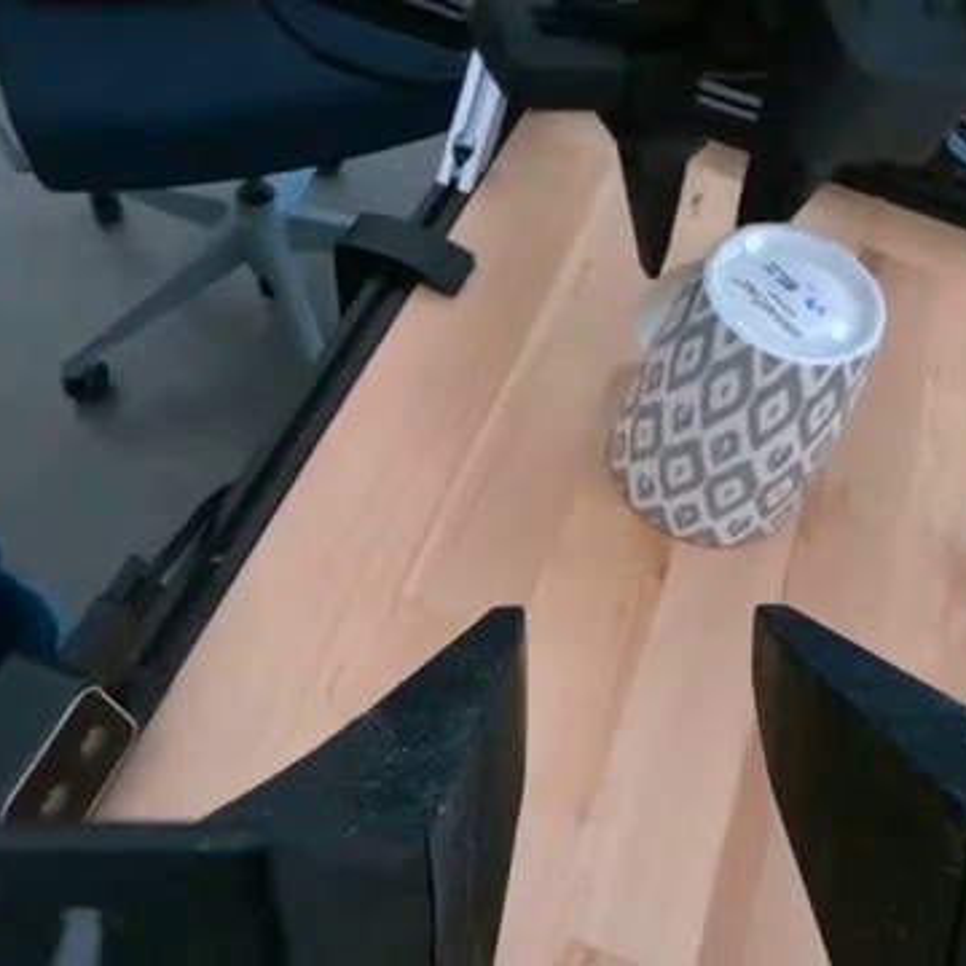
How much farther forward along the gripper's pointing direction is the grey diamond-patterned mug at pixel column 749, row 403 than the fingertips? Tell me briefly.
18.7 centimeters.
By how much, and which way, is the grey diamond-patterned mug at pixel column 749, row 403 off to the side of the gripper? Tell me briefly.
From here, 4.9 centimeters to the right.
